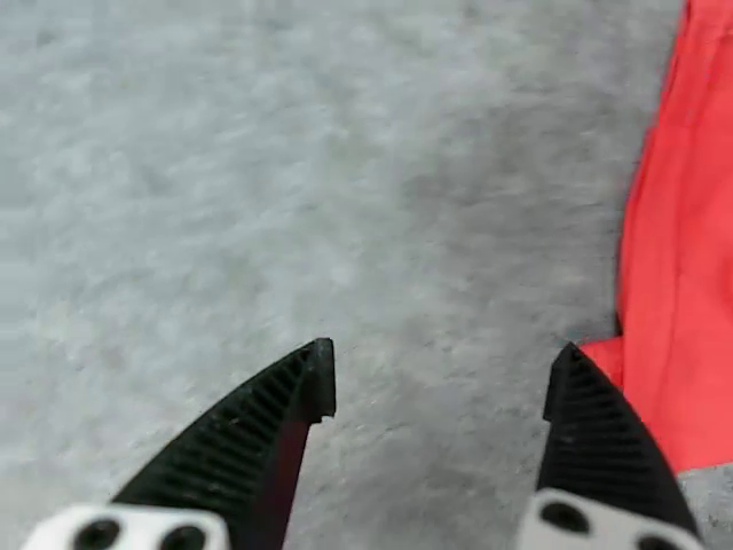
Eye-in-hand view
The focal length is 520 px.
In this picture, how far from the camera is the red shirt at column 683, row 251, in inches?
8
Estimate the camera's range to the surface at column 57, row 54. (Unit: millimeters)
183
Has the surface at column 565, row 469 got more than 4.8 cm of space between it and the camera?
yes
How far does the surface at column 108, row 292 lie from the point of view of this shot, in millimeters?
198
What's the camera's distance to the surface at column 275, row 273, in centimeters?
20
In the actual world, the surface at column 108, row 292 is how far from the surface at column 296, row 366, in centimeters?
11
